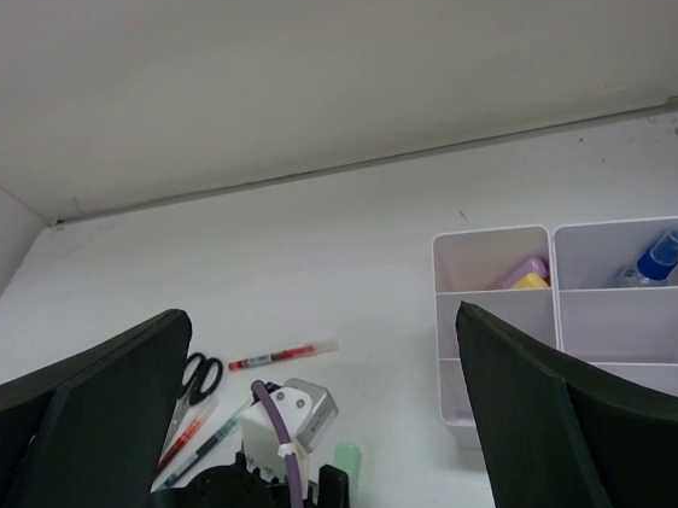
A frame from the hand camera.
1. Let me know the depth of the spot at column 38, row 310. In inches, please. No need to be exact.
31 in
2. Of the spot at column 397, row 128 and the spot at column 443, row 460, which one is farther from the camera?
the spot at column 397, row 128
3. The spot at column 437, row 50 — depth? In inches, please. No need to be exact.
23 in
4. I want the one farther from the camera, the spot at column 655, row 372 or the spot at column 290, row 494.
the spot at column 655, row 372
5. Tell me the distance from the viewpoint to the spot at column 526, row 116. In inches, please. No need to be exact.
25 in
